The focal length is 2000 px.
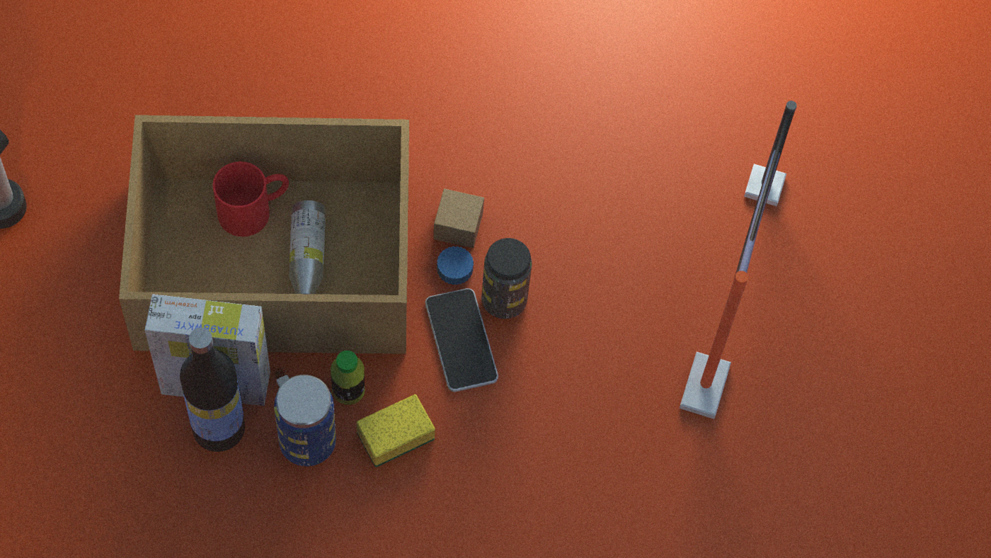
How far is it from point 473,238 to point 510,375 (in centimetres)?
22.0

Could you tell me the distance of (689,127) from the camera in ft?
10.35

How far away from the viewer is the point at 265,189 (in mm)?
2962

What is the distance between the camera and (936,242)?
3078 mm

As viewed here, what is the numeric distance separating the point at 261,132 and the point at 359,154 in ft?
0.50

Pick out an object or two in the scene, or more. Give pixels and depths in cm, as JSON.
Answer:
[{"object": "box", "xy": [458, 218], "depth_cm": 300.4}]

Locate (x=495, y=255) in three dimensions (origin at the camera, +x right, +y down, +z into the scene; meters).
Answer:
(-0.001, -0.034, 2.877)

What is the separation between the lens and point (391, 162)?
302.7 cm

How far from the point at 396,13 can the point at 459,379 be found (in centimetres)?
65.8

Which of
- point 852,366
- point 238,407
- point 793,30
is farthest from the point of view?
point 793,30

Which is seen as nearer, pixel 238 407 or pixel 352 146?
pixel 238 407

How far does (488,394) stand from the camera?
2.93 meters

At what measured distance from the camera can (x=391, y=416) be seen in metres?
2.86

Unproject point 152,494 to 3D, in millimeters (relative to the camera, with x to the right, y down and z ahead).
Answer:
(-486, 306, 2836)

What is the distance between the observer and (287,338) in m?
2.90

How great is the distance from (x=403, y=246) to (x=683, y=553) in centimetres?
58.8

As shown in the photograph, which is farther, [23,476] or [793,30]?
[793,30]

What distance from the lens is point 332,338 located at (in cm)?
290.6
